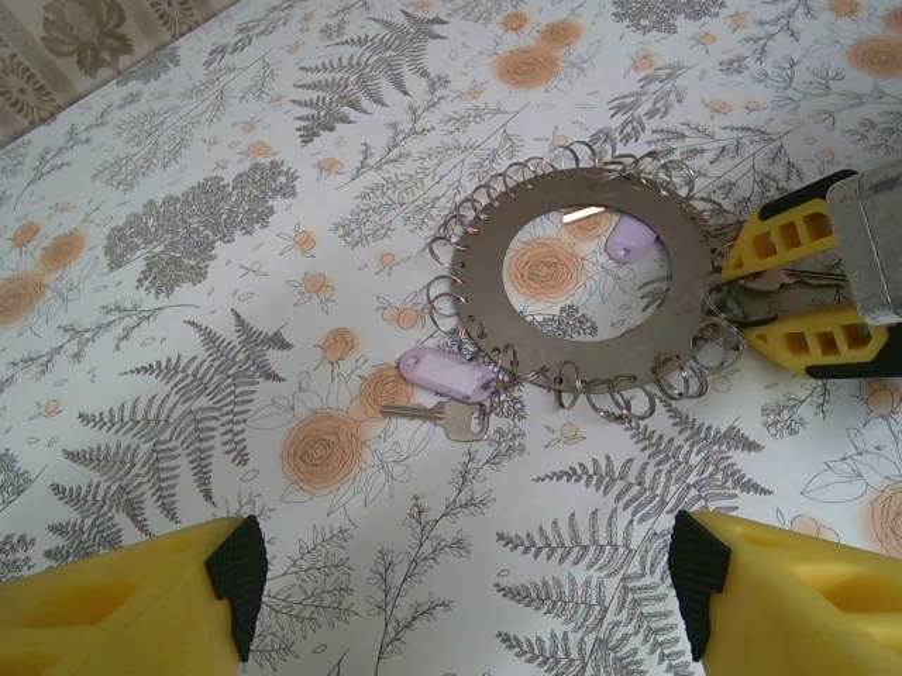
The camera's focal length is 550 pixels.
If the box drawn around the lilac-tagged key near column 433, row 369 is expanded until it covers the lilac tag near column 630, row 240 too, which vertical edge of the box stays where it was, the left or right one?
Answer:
Left.
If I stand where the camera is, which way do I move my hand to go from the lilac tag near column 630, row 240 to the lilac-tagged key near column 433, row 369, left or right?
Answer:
Left.
